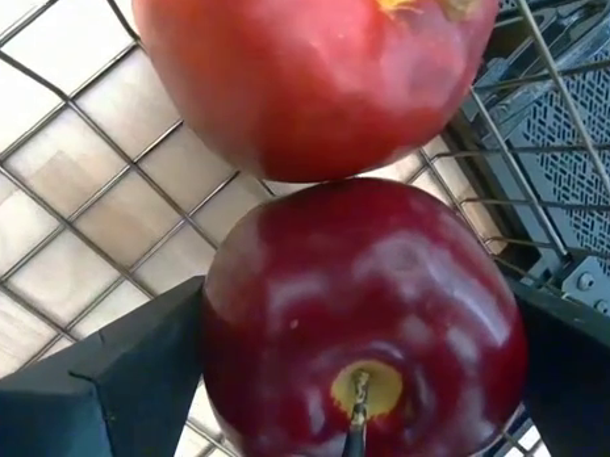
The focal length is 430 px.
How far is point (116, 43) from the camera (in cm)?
13.0
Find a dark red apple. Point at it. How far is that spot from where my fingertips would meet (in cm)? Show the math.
Where the fingertips would meet: pixel (354, 295), depth ≈ 10.9 cm
Dark red apple: pixel (354, 286), depth ≈ 7.3 cm
Ahead = object depth - fingertip depth = 7.3 - 10.9 = -3.6 cm
Right of the fingertips ≈ -0.3 cm
Down from the fingertips ≈ -0.8 cm
Total distance = sqrt(ahead^2 + right^2 + down^2) = sqrt((-3.6)^2 + (-0.3)^2 + (-0.8)^2) = 3.7 cm
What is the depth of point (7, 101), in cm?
12.4
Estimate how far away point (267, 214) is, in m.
0.087
